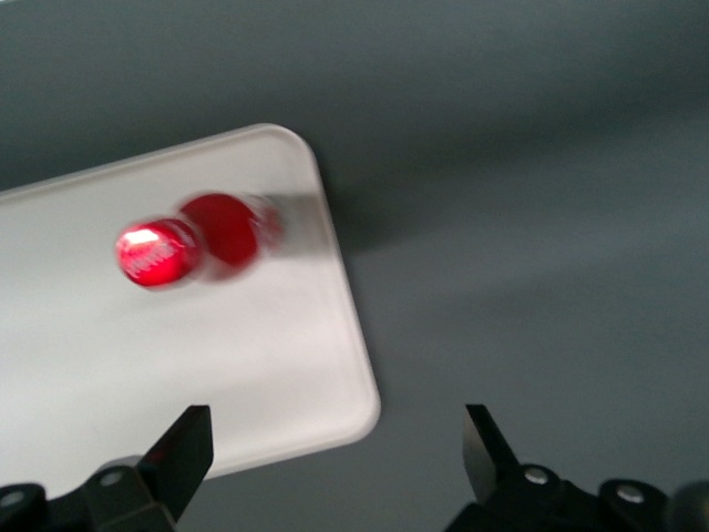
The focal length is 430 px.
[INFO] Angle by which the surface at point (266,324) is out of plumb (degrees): 90
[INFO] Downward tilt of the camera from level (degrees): 82
